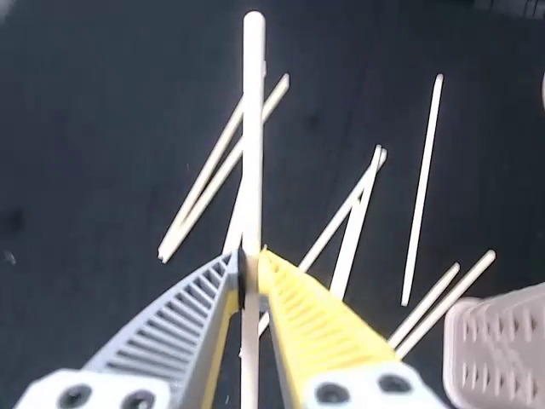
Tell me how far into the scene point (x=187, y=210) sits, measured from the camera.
328 mm or so.
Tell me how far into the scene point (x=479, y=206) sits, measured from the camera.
304 mm or so.
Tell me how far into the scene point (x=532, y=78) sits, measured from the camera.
334 mm or so.
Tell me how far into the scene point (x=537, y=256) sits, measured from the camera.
289 mm or so.
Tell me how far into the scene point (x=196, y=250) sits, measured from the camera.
316 mm or so.
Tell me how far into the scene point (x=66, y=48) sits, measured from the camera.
394 mm or so.
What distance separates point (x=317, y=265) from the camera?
It's about 301 mm away.
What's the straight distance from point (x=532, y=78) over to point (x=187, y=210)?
I'd say 318 mm.
